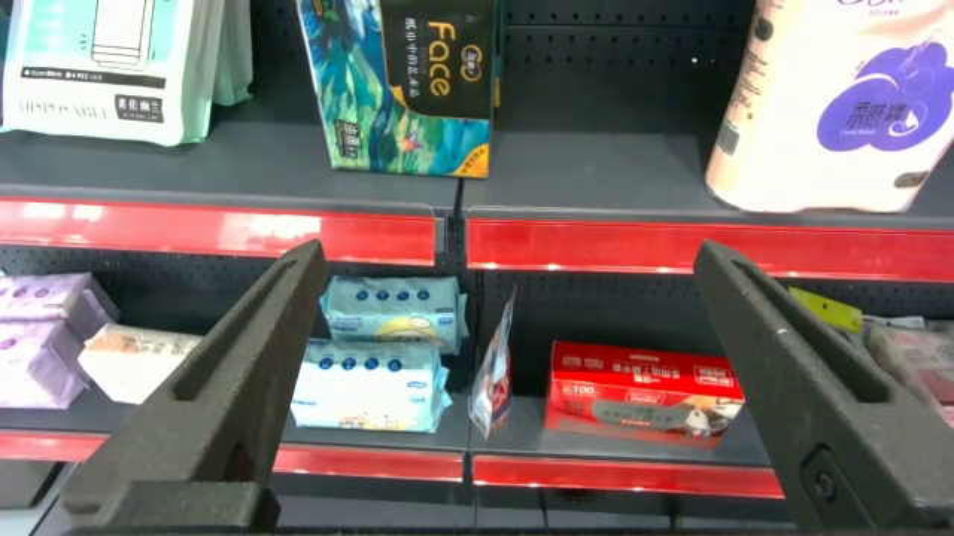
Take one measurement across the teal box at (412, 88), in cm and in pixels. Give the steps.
Actual span ≈ 13.8 cm
Endpoints: (316, 88), (497, 88)
Apparent span = 497 - 316 = 181 px
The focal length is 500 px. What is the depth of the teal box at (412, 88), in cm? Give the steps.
Distance from the camera = focal length · actual span / apparent span = 500 · 13.8 / 181 = 38.1 cm
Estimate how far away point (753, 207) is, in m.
0.38
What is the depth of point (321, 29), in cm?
34.7
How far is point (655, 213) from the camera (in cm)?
38.8
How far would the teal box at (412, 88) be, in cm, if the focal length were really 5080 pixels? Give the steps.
Distance from the camera = focal length · actual span / apparent span = 5080 · 13.8 / 181 = 387.3 cm
